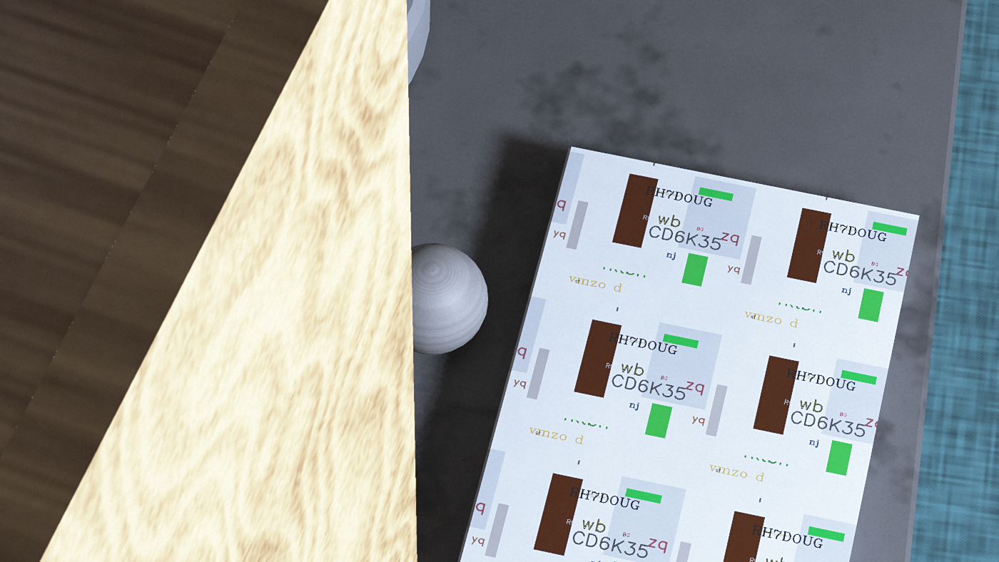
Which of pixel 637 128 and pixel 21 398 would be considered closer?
pixel 21 398

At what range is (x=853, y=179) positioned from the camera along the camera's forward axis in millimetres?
1330

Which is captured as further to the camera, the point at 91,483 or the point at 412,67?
the point at 412,67

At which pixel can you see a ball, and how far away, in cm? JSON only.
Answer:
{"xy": [445, 298], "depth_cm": 125.8}

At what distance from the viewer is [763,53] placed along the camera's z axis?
4.461 feet

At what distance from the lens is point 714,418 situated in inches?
49.17

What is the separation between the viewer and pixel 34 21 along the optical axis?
59.7 cm

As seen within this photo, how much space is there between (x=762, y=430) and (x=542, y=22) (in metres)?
0.207

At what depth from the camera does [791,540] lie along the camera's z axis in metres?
1.224

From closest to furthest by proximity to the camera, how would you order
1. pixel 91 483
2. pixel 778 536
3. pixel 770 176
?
1. pixel 91 483
2. pixel 778 536
3. pixel 770 176

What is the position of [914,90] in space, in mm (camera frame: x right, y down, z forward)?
(157, -72, 1352)

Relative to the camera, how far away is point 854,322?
4.168ft

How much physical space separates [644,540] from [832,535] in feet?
0.211

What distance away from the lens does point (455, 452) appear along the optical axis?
1.267m

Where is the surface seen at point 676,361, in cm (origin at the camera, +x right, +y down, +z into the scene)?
(6.2, 2.9, 126.1)

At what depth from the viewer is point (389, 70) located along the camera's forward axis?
65.6 centimetres

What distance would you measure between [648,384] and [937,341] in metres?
0.892
